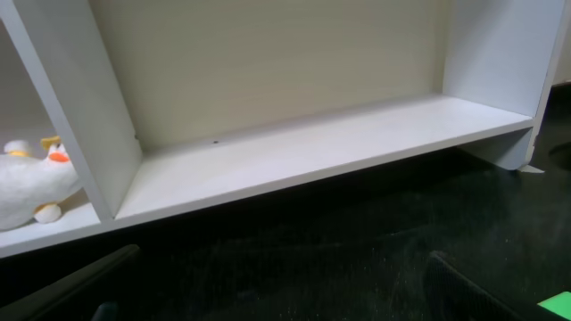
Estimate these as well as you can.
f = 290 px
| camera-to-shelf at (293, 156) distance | 366 mm. |
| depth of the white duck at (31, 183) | 290 mm. |
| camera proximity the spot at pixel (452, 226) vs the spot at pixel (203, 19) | The spot at pixel (452, 226). |
